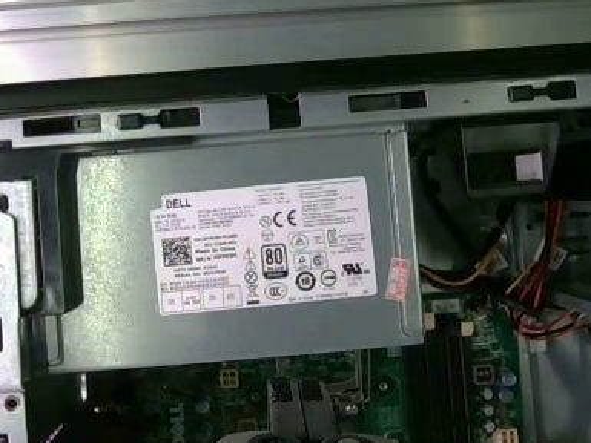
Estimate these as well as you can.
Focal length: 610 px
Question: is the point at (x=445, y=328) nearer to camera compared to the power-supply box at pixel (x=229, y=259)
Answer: Nope

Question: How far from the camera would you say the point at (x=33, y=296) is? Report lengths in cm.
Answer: 19.8

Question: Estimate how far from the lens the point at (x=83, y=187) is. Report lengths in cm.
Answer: 20.9

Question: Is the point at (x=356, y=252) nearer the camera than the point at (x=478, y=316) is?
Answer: Yep

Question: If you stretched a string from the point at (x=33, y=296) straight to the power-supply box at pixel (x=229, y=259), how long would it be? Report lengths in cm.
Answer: 6.7

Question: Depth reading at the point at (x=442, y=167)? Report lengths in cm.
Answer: 37.3

